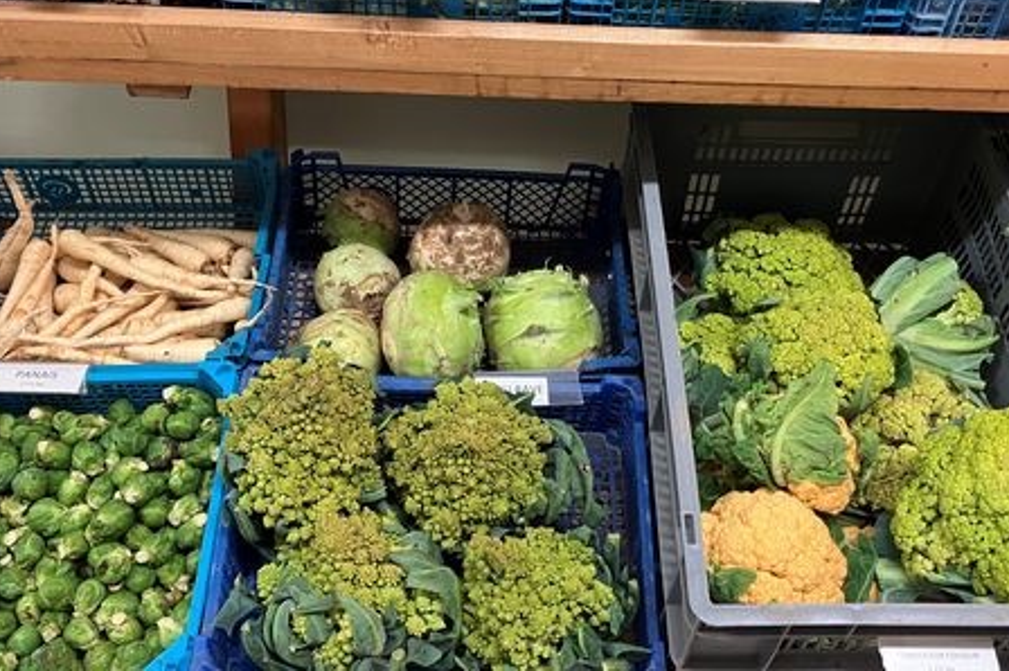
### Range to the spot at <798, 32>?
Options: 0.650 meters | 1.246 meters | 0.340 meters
1.246 meters

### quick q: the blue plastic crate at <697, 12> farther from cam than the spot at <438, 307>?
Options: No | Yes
No

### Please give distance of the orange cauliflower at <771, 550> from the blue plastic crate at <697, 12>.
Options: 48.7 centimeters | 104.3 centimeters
48.7 centimeters

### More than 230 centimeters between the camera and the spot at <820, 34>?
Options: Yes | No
No

